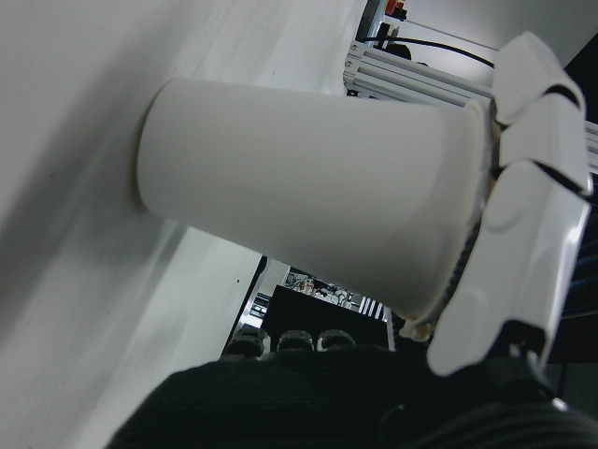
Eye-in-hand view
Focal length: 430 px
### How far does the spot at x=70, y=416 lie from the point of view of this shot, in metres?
0.172 m.

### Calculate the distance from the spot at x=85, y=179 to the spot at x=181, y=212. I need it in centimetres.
Approximately 3.5 cm.

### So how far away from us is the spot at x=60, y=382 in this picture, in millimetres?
Somewhere near 153 mm.

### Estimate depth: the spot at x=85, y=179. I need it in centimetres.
That's 12.5 cm.

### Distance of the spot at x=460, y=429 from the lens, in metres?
Maybe 0.065 m.

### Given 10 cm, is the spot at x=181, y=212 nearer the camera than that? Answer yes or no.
no

